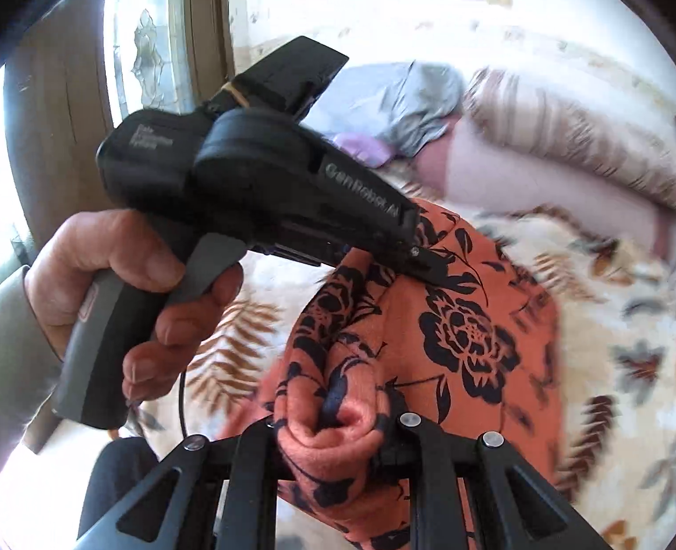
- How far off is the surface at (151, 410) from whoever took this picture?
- Roughly 22.6 cm.
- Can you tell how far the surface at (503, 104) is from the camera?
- It's 39.3 cm away.
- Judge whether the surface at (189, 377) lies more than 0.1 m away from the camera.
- Yes.
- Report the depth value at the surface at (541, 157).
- 45.4 cm from the camera.
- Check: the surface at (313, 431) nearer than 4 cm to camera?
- No.
